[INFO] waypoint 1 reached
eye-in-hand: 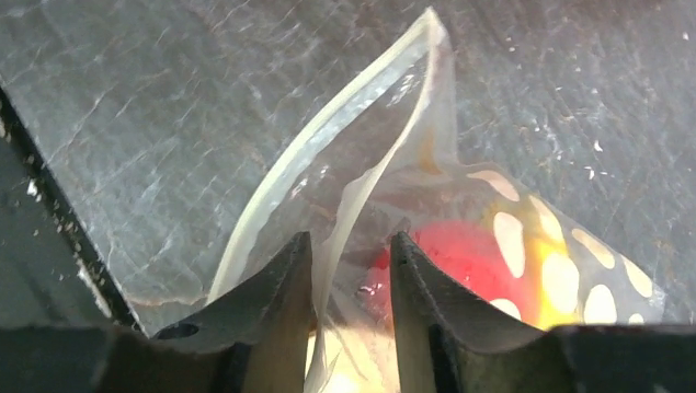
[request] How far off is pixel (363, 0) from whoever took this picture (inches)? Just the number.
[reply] 10.7
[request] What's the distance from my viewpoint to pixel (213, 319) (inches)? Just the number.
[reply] 3.2
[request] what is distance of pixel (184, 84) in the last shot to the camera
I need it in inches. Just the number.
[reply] 8.6
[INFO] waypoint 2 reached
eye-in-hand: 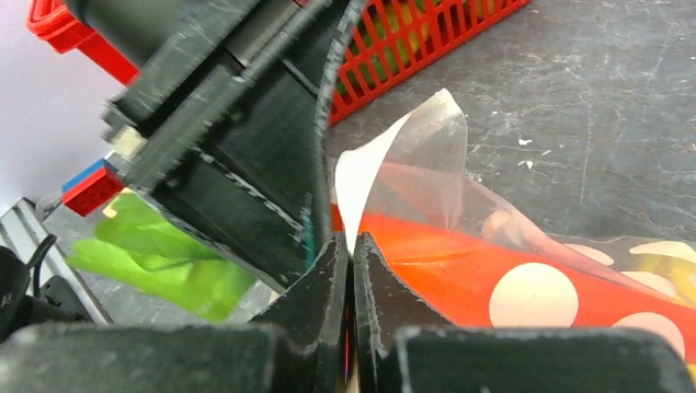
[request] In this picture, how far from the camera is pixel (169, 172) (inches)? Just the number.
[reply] 5.6
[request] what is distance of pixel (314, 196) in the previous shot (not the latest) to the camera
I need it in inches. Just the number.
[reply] 9.6
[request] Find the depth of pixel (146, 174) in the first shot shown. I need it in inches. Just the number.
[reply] 8.3
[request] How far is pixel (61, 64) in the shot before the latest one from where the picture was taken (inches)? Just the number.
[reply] 7.7
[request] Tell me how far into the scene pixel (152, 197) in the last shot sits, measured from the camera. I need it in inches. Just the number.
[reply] 5.7
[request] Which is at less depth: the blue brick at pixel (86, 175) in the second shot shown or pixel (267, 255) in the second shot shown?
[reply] pixel (267, 255) in the second shot shown
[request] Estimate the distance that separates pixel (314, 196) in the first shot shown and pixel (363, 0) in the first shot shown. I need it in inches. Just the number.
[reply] 4.7
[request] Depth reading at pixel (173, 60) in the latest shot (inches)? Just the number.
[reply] 5.6
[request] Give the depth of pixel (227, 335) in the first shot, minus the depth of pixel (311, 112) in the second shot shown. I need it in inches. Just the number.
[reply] -3.2
